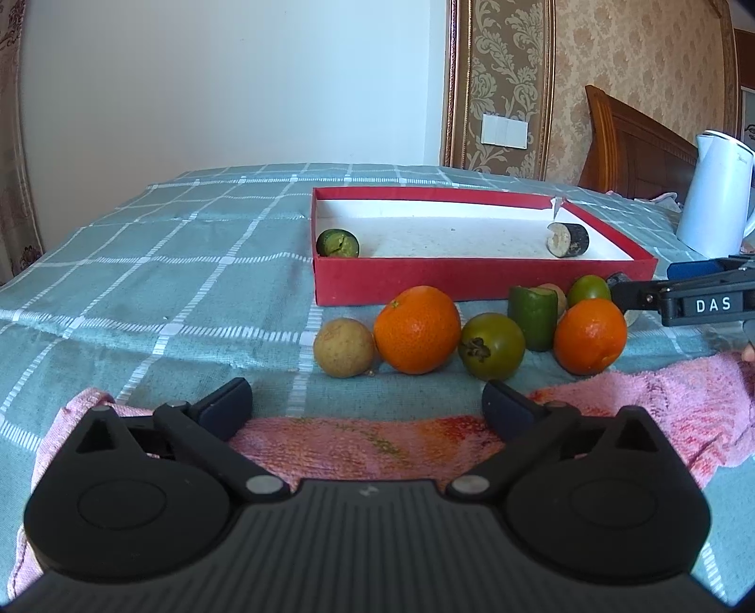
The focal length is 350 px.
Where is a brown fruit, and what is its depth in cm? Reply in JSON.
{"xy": [344, 346], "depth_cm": 15.7}
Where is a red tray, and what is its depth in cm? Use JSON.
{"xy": [472, 282], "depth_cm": 22.3}
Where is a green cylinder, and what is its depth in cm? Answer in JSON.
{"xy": [533, 316], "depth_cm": 18.2}
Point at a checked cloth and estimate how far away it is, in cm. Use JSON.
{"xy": [188, 282], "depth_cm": 24.6}
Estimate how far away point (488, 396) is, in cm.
12.8
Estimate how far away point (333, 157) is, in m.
0.903
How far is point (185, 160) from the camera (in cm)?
79.4
